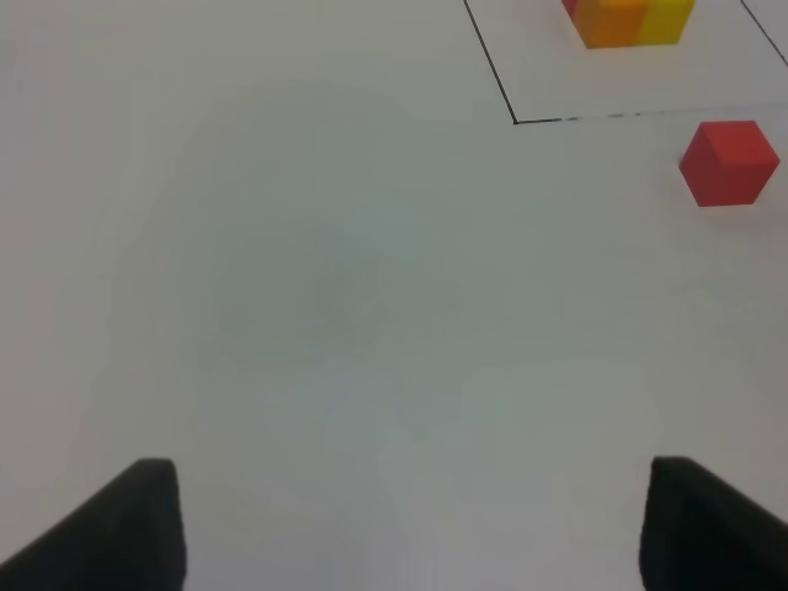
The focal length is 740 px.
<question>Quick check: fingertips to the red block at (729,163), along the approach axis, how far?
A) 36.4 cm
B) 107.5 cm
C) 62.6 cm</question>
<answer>A)</answer>
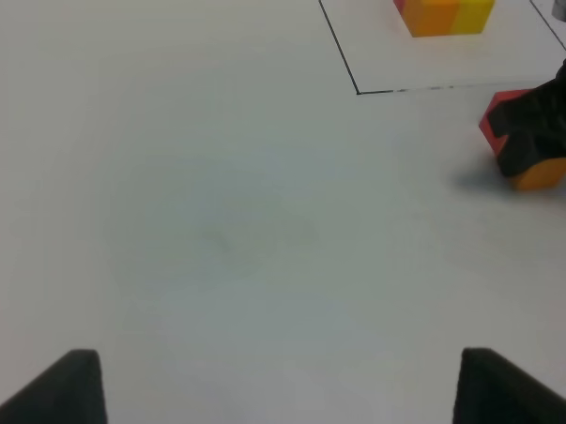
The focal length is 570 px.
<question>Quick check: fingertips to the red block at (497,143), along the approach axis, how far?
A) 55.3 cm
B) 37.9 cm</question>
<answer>B)</answer>
